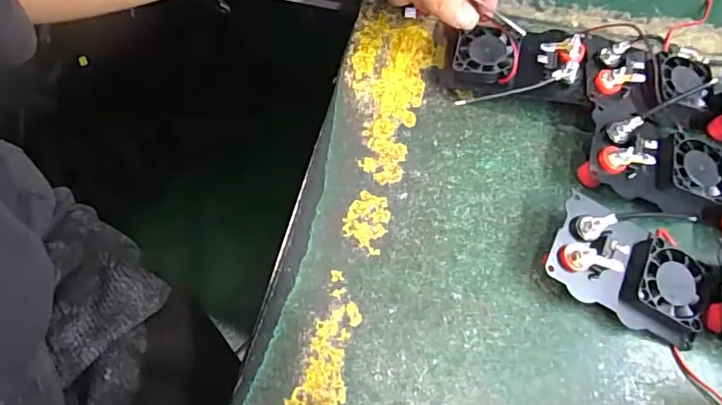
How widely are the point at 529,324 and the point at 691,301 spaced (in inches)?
3.37

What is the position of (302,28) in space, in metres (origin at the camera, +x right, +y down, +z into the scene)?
(-0.149, -0.443, 1.298)

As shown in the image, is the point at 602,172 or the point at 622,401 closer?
the point at 622,401

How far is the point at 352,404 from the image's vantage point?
0.265 metres

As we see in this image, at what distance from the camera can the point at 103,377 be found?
32.0 cm

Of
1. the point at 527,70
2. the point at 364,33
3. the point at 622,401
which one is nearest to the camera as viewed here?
the point at 622,401

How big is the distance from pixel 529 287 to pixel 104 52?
1.236m

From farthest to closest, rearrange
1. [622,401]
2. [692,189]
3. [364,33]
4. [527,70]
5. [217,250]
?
1. [217,250]
2. [364,33]
3. [527,70]
4. [692,189]
5. [622,401]

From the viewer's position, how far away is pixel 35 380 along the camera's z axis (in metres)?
0.306

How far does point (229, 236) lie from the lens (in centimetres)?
110.9

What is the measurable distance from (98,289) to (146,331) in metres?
0.044

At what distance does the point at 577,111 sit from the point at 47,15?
0.344m

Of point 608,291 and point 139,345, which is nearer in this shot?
point 608,291

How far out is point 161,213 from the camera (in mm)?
1137

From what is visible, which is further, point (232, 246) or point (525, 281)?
point (232, 246)

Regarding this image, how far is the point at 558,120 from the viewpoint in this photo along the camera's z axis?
1.119 feet

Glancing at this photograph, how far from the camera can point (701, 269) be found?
0.282 meters

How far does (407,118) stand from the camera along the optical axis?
13.41 inches

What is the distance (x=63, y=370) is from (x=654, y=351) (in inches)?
13.66

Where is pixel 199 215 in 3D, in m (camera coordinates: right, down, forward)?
(-0.365, 0.030, 1.142)

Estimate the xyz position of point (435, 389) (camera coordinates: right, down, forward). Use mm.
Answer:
(40, 99, 269)

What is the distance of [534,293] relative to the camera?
0.292 metres
